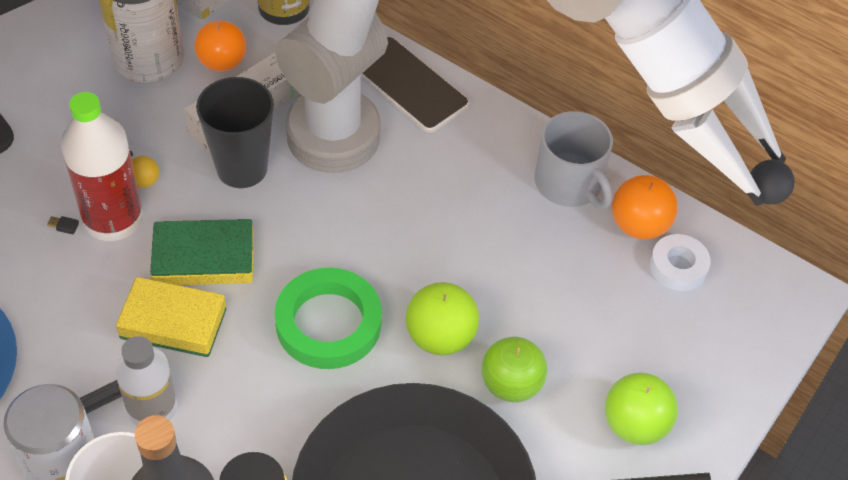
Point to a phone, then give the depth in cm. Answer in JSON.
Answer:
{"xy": [414, 88], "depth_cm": 161.4}

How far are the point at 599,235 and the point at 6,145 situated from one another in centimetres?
70.4

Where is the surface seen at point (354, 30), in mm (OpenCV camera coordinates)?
(-73, -220, 1367)

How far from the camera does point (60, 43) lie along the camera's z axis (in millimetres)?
1644

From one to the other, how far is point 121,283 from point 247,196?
0.590 feet

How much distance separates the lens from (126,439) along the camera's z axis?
1224 millimetres

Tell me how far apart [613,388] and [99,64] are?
30.11 inches

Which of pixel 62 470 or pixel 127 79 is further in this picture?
pixel 127 79

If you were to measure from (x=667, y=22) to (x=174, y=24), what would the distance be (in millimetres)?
732

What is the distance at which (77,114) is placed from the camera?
1.324 meters

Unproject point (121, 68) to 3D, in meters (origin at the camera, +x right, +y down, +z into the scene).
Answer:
(-0.371, -0.210, 1.595)

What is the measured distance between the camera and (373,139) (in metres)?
1.532

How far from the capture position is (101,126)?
1.349m

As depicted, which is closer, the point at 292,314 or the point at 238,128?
the point at 292,314

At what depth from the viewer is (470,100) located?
1618 millimetres

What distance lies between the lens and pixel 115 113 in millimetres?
1580

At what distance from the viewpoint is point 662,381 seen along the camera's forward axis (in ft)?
4.350

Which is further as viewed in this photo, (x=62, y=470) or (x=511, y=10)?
(x=511, y=10)
